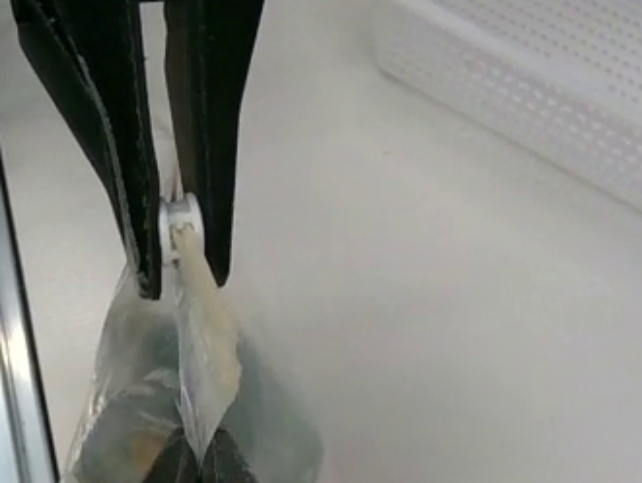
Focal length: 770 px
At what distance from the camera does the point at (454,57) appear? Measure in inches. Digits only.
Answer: 21.7
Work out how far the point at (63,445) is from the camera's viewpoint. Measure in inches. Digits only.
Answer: 17.0
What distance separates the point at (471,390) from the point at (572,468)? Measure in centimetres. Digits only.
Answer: 7.6
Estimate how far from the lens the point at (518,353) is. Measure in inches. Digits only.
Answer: 20.3
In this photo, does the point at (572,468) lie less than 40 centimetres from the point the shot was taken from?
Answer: no
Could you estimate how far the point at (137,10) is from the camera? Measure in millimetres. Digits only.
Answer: 150
